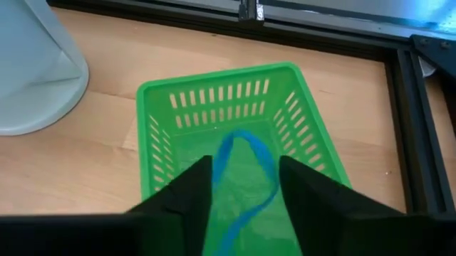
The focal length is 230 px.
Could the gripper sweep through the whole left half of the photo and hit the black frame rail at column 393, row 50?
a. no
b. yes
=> a. no
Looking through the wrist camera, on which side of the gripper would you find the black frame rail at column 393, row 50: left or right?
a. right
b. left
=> a. right
